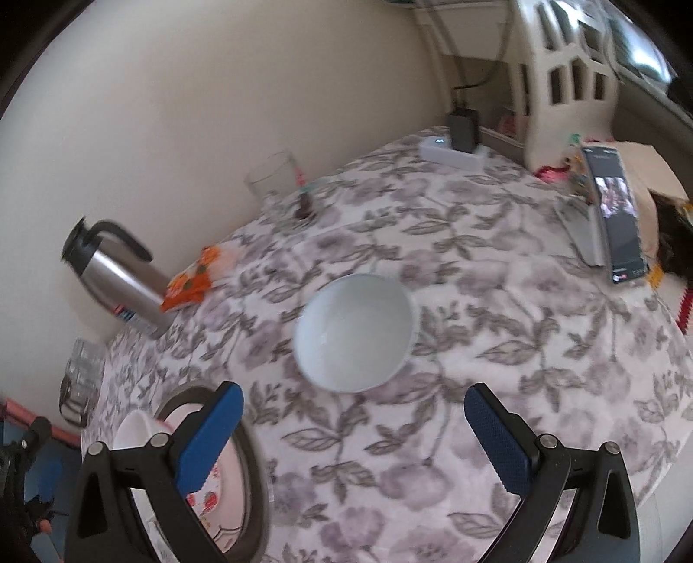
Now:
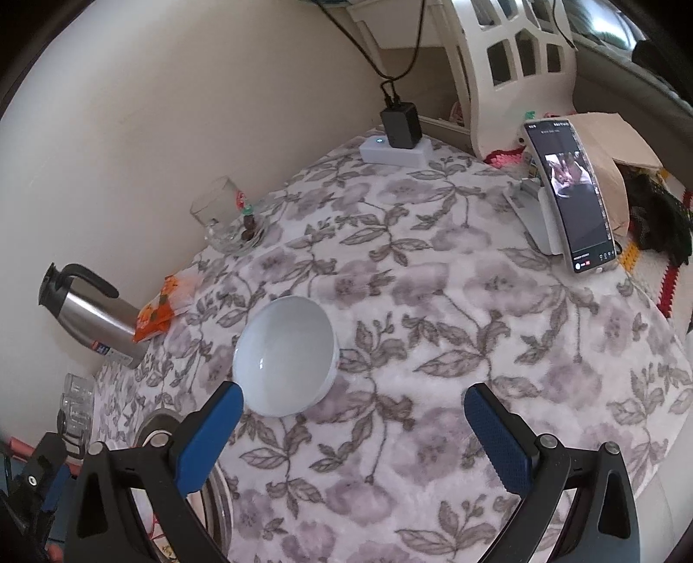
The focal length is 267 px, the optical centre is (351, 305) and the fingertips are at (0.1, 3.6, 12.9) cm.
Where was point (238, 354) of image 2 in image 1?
[300, 325]
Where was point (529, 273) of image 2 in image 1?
[574, 280]
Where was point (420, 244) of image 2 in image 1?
[481, 242]
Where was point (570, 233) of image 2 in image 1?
[612, 249]
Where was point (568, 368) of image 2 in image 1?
[605, 366]
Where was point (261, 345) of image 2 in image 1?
[326, 319]
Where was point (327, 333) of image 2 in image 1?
[403, 312]
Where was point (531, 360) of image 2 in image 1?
[576, 355]
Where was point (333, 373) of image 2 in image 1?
[408, 351]
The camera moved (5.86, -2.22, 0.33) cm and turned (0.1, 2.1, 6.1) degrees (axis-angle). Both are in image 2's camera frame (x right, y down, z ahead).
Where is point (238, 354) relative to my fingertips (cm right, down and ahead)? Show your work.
Same point in image 1: (300, 325)
Lens distortion: too large to triangulate
Estimated depth ~ 24.9 cm
Right of the camera ~ -11.3 cm
Down from the camera ~ 4.9 cm
From the fingertips = (right, down, depth) - fingertips = (-11.3, 4.9, 24.9) - (0.1, 3.6, 12.9) = (-11.4, 1.3, 12.0) cm
If I closed now, would that point be between the fingertips? no
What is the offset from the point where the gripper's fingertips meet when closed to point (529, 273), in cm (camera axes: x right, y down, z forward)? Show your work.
Same point in image 1: (574, 280)
Lens distortion: too large to triangulate
Estimated depth ~ 22.4 cm
Right of the camera ~ 17.9 cm
Down from the camera ~ -3.2 cm
From the fingertips = (right, down, depth) - fingertips = (17.9, -3.2, 22.4) - (0.1, 3.6, 12.9) = (17.8, -6.8, 9.5) cm
If I closed now, would that point be between the fingertips? no
